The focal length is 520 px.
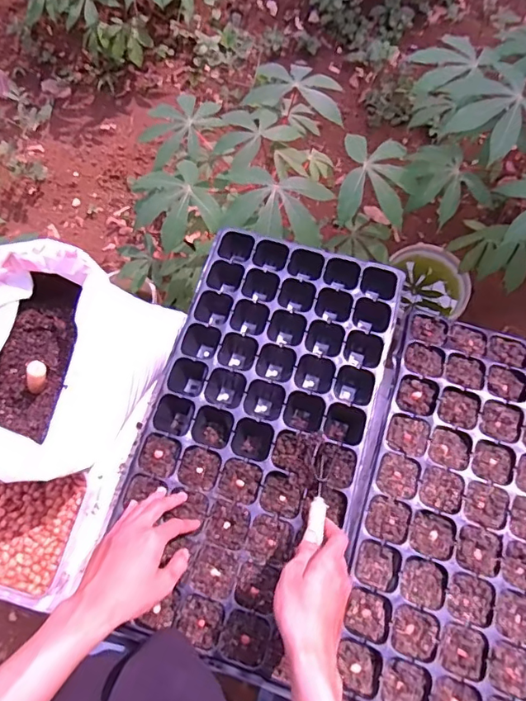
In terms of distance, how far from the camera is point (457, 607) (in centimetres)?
60.5

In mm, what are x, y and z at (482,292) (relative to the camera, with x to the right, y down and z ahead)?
(577, -154, 1413)

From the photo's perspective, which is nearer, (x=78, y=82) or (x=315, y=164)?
(x=315, y=164)

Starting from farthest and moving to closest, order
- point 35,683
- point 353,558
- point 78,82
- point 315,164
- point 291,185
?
point 78,82, point 315,164, point 291,185, point 353,558, point 35,683

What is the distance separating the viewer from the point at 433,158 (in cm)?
108.5

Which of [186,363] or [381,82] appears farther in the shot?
[381,82]

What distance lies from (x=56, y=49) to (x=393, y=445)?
5.862 ft

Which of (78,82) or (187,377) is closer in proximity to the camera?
(187,377)

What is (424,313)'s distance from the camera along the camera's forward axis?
738 millimetres

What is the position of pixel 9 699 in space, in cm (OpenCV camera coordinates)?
(-19.8, 27.2, 40.8)

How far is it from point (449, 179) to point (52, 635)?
1009 millimetres

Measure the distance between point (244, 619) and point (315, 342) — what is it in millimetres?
356

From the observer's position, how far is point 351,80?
5.467 ft

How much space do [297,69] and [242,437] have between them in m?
0.767

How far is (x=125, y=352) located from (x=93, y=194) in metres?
1.168

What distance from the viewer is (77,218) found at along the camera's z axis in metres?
1.555

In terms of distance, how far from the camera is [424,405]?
2.224ft

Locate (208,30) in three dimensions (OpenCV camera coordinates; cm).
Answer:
(-18.4, -108.0, 171.5)

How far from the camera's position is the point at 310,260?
0.779 meters

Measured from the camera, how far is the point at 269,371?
726mm

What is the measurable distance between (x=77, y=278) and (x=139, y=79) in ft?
4.713

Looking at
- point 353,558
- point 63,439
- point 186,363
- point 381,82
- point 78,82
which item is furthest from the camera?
point 78,82

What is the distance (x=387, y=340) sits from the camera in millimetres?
709
